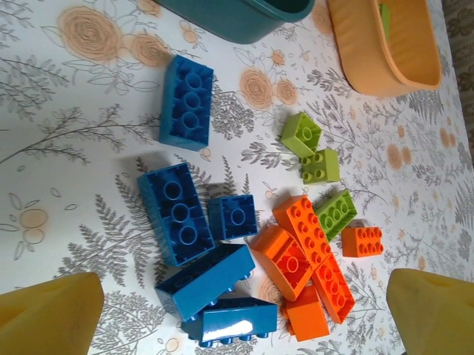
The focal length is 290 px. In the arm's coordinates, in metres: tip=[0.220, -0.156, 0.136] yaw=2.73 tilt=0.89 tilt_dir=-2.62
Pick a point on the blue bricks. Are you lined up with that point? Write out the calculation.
Blue bricks: pixel (176, 214)
Where the gripper would land if lowered straight down: (133, 264)
Offset right in the picture: about 0.023 m
Offset up in the picture: about 0.033 m
Picture right, in the arm's axes = (cos(yaw), sin(yaw)) = (cos(2.73), sin(2.73)) = (-0.916, 0.400)
Picture up, in the arm's axes = (-sin(yaw), cos(yaw)) = (-0.400, -0.916)
Move = offset right * picture right + offset up * picture up = 0.023 * (-0.916, 0.400) + 0.033 * (-0.400, -0.916) = (-0.034, -0.021) m
Goal = tip + move = (0.220, -0.156) + (-0.034, -0.021) = (0.186, -0.177) m
Length of the move = sqrt((-0.034)^2 + (-0.021)^2) = 0.040 m
Lined up (within 0.02 m)? 0.040 >= 0.02, so no
